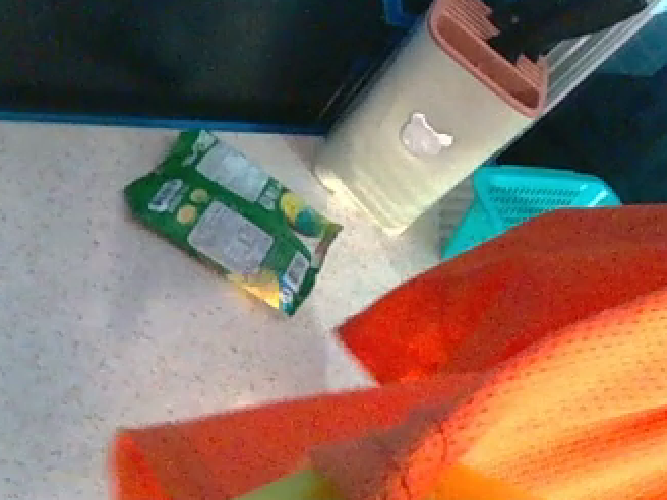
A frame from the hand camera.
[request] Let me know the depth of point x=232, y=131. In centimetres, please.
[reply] 76.2
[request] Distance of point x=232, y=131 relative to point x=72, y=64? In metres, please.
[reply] 0.177
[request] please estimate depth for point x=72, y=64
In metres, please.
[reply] 0.625
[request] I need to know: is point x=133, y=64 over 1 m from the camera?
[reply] no
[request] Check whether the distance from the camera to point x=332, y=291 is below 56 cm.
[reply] no
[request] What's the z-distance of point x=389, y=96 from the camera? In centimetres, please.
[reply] 71.0
